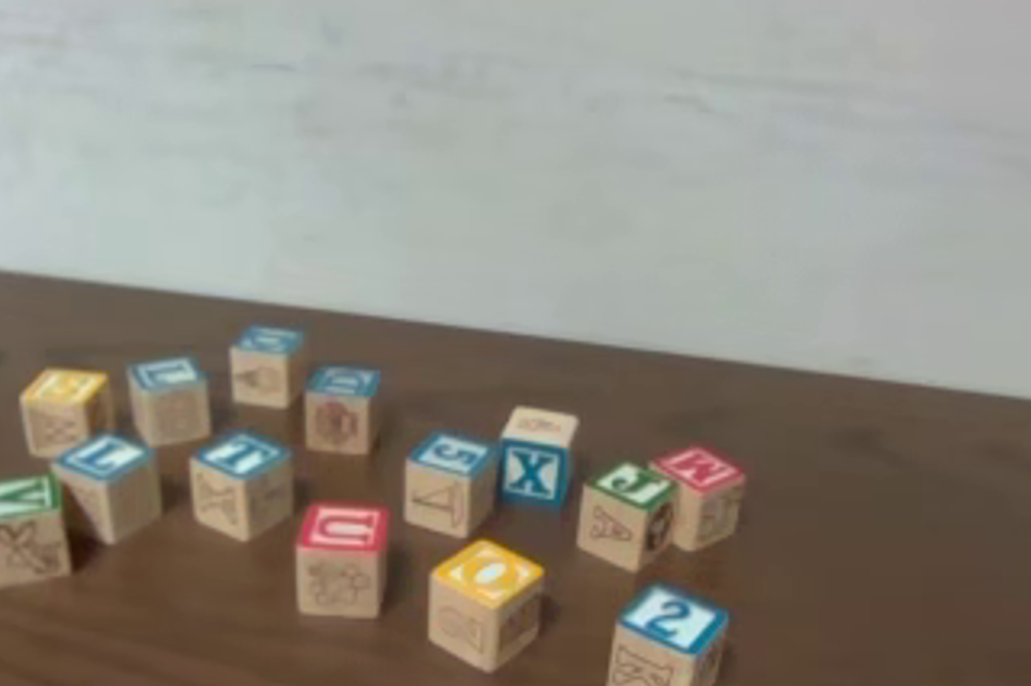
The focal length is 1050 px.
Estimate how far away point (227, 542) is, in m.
0.424
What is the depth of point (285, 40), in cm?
57.0
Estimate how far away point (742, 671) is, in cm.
37.7
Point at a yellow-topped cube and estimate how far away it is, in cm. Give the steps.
Position in the image: (484, 581)
Endpoints: (480, 664), (491, 542)
Apparent span = sqrt((491 - 480)^2 + (664 - 542)^2) = 122 px
True span: about 4.3 cm
Distance = focal length * true span / apparent span = 1050 * 4.3 / 122 = 37.0 cm
